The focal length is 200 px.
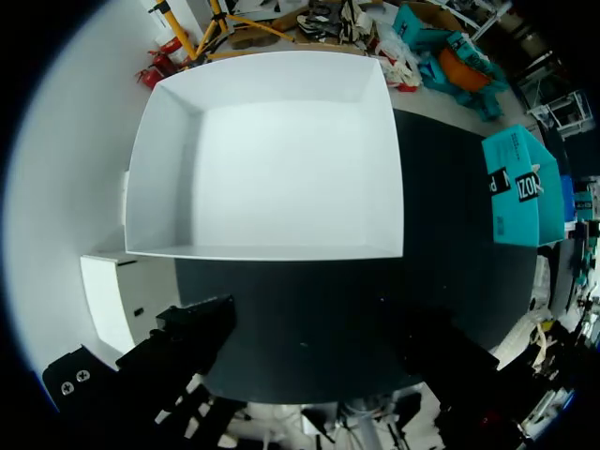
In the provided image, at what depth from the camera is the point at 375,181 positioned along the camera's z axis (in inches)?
11.06

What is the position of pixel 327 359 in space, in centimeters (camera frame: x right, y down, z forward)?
(3.9, 26.5, 35.0)

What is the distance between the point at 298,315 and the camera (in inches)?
13.64

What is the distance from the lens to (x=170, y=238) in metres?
0.318

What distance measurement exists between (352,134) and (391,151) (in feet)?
0.500

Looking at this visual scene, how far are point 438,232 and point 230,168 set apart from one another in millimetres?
436

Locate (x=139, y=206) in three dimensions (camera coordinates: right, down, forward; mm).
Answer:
(-271, -41, 228)

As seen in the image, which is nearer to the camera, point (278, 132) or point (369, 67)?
point (369, 67)

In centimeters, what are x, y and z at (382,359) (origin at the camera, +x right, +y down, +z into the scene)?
(16.6, 28.5, 35.4)

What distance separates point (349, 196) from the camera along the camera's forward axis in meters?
0.344

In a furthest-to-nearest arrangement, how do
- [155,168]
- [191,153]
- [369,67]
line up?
[191,153]
[155,168]
[369,67]

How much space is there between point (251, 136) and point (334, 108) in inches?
6.81

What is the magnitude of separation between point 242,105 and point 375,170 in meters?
0.299

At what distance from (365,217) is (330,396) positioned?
0.424 metres

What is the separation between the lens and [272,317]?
34.5cm

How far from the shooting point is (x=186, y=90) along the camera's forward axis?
0.248m

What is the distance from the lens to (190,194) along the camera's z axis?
0.336 meters

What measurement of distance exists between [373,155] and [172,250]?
0.347m

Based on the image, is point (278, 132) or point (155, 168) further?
point (278, 132)

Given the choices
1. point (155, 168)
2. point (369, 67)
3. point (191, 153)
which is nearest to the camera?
point (369, 67)

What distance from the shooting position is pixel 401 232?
0.206 m

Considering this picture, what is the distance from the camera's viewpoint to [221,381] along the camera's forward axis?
0.347 metres

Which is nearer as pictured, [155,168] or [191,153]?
[155,168]
